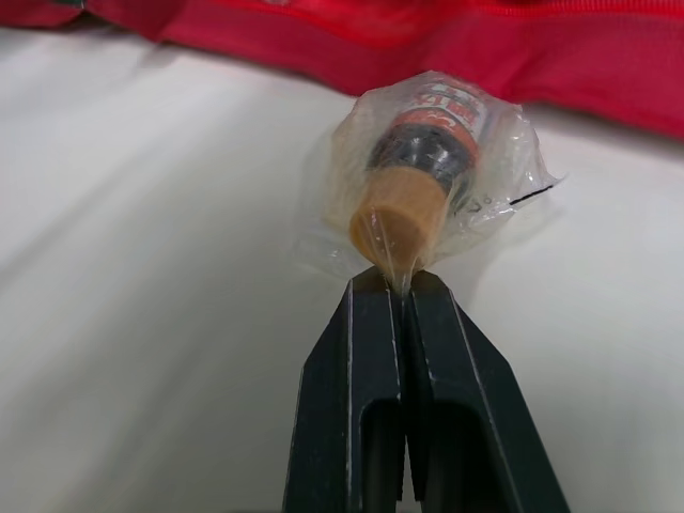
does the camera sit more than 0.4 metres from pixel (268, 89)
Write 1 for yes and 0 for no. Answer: 0
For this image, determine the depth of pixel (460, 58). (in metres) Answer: 0.166 metres
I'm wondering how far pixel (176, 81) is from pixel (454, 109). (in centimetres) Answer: 16.8 centimetres
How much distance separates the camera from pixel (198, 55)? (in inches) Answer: 9.4 inches
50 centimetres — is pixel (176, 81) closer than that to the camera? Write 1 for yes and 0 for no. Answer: 1
